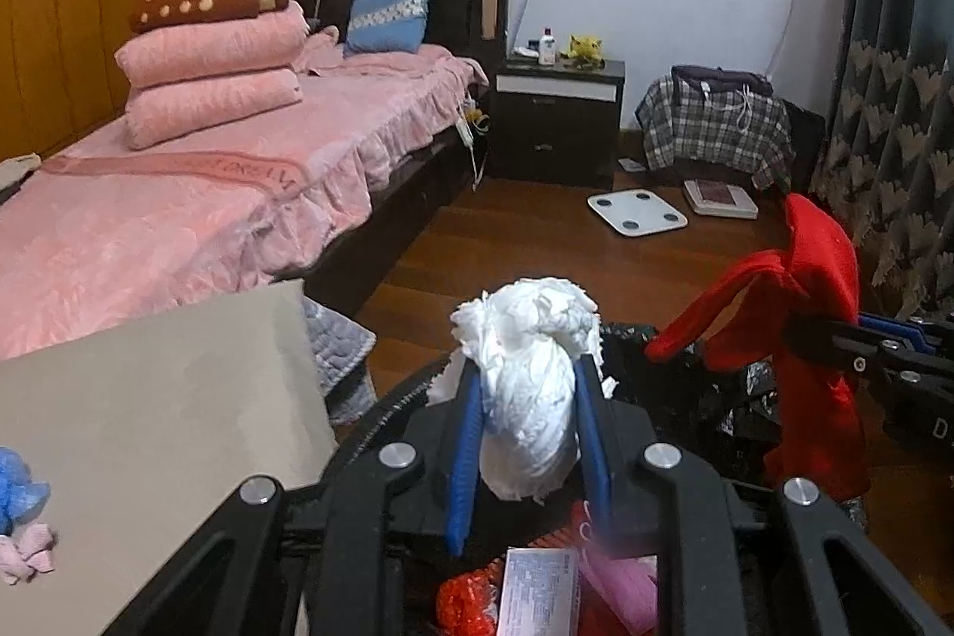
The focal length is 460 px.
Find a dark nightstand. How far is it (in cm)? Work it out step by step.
Pixel: (557, 119)
Opposite edges: (490, 116), (619, 125)
Apparent size = sqrt((619 - 490)**2 + (125 - 116)**2) = 129 px
Physical size ~ 49.7 cm
Distance = focal length * physical size / apparent size = 460 * 49.7 / 129 = 177.2 cm
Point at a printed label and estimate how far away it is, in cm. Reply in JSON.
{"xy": [534, 607], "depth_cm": 26.4}
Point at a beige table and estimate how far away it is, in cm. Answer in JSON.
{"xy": [151, 427], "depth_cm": 26.1}
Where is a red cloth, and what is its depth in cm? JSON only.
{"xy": [819, 307], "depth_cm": 14.8}
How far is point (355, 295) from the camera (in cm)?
110.6
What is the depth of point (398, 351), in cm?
104.8
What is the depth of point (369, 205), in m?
1.08
